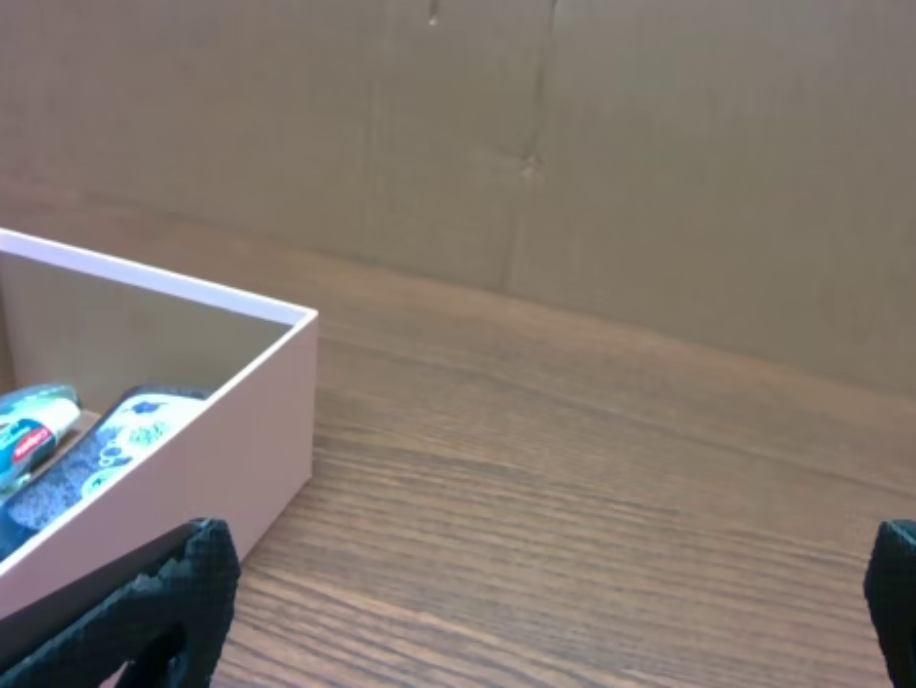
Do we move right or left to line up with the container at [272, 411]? Left
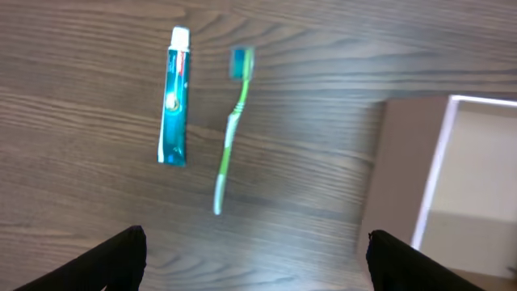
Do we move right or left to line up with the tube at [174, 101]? Left
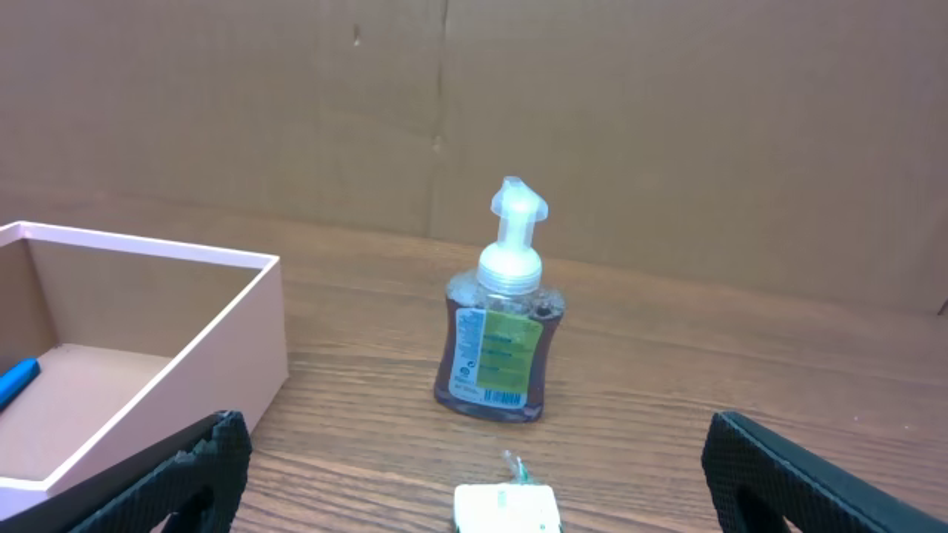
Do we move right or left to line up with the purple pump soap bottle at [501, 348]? Right
